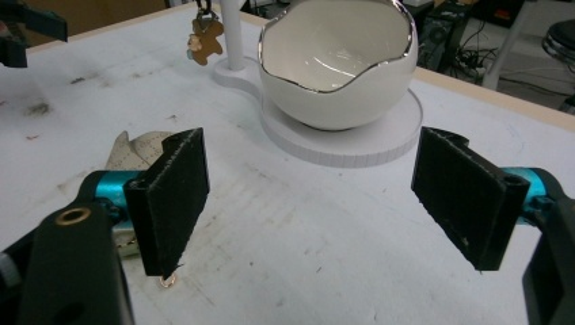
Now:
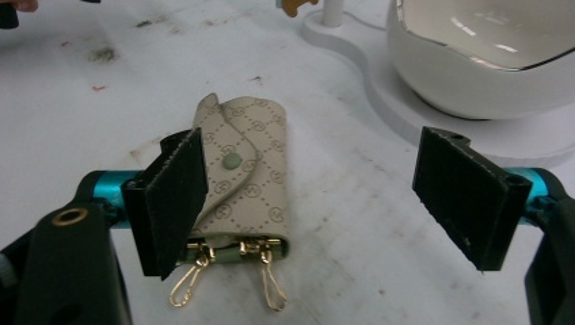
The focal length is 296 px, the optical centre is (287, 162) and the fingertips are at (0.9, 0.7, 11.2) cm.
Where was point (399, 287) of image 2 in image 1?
[265, 259]
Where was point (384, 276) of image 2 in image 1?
[255, 252]
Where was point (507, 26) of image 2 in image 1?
[352, 60]
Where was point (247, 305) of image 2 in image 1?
[146, 286]
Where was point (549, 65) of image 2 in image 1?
[355, 83]
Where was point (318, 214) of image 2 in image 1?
[209, 214]
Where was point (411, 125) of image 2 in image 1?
[288, 140]
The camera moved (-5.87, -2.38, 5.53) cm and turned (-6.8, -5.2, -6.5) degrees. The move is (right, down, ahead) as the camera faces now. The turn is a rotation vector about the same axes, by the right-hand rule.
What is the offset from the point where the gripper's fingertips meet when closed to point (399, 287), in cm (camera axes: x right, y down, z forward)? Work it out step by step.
In image 1: (265, 259)
Lens distortion: small
With the camera's turn undone = (265, 259) rotated by (6.8, 5.2, 6.5) degrees = (284, 220)
Shift in x = 284 - 399 = -115 px
Pixels from centre = 284 - 287 = -3 px
Depth = (focal length × move right - pixels from centre × move ahead) / shift = (296 × (-5.87) - (-3) × 5.53) / (-115) = (-1737.52 - (-16.59)) / (-115) = -1720.93 / (-115) = 15.0 cm
Right of the camera = (x - centre x) × depth / focal length = (399 - 287) × 15.0 / 296 = 5.7 cm
Down from the camera = (y - centre y) × depth / focal length = (287 - 162) × 15.0 / 296 = 6.3 cm
From the fingertips = (right, down, depth) - fingertips = (5.7, 6.3, 15.0) - (0.9, 0.7, 11.2) = (4.8, 5.6, 3.8) cm
Between the fingers? no
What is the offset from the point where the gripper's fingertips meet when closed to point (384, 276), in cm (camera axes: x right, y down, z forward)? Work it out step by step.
In image 1: (255, 252)
Lens distortion: small
With the camera's turn undone = (255, 252) rotated by (6.8, 5.2, 6.5) degrees = (275, 212)
Shift in x = 275 - 384 = -109 px
Pixels from centre = 275 - 287 = -12 px
Depth = (focal length × move right - pixels from centre × move ahead) / shift = (296 × (-5.87) - (-12) × 5.53) / (-109) = (-1737.52 - (-66.36)) / (-109) = -1671.16 / (-109) = 15.3 cm
Right of the camera = (x - centre x) × depth / focal length = (384 - 287) × 15.3 / 296 = 5.0 cm
Down from the camera = (y - centre y) × depth / focal length = (276 - 162) × 15.3 / 296 = 5.9 cm
From the fingertips = (right, down, depth) - fingertips = (5.0, 5.9, 15.3) - (0.9, 0.7, 11.2) = (4.1, 5.2, 4.1) cm
Between the fingers? no
